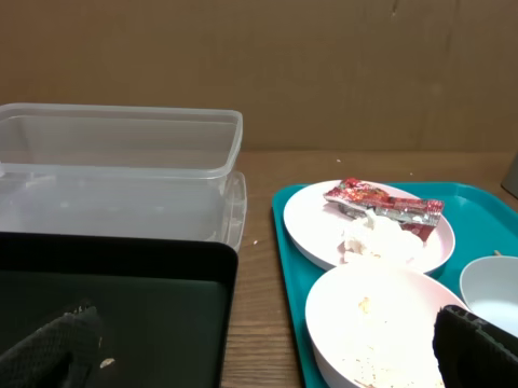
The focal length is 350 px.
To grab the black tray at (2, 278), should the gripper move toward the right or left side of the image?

left

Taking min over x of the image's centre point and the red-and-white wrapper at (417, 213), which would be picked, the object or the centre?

the centre

